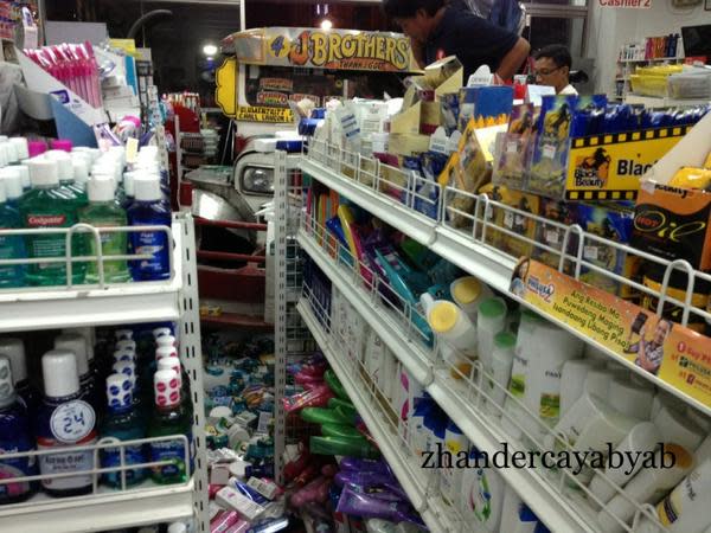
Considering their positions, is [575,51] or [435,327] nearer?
[435,327]

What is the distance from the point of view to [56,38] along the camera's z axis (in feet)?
17.0

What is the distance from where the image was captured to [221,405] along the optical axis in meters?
3.06

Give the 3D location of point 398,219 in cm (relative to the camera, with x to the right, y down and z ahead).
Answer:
(10, -11, 146)

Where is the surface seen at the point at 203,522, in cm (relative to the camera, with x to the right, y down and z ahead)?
(-36, 61, 145)

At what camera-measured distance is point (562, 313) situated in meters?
0.83

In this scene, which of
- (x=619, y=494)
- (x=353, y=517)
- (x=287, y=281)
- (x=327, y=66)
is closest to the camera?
(x=619, y=494)

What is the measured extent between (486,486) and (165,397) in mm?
613

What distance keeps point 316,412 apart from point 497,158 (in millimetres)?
1537

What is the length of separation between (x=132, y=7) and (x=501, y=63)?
657cm

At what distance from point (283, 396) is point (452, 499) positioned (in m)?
1.48

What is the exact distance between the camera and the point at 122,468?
101cm

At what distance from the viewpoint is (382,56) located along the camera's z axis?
517cm

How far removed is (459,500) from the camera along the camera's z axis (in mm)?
1269

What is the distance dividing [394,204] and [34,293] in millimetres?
845

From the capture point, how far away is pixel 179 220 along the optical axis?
146 centimetres

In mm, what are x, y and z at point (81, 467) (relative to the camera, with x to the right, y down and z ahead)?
(-467, 342, 1033)

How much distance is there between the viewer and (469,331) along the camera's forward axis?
1203mm

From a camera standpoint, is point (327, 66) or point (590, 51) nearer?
point (327, 66)

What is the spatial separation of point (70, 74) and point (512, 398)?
181 cm

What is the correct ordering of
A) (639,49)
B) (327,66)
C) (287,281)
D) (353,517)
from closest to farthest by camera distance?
1. (353,517)
2. (287,281)
3. (327,66)
4. (639,49)

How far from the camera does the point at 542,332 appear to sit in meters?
0.98

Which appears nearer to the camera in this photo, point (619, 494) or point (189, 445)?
point (619, 494)
